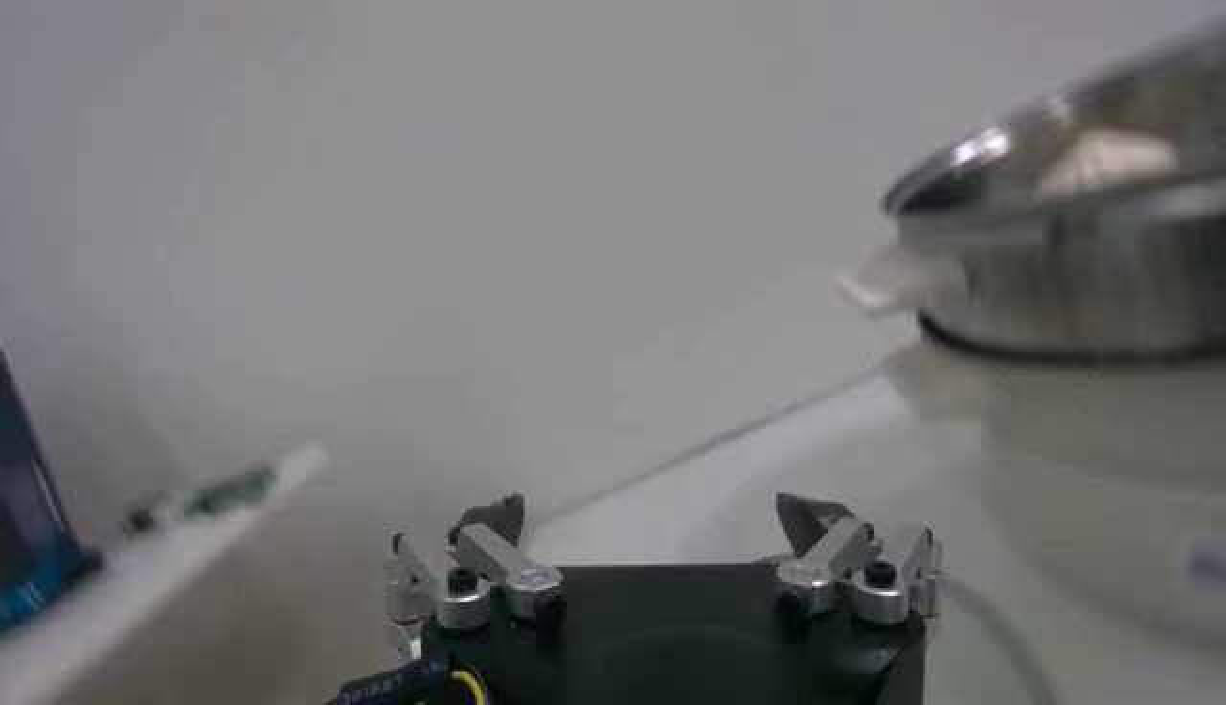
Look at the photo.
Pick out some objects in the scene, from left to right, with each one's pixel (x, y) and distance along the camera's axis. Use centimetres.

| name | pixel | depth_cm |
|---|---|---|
| blue black device | [41, 556] | 46.0 |
| stainless steel pot | [989, 259] | 26.4 |

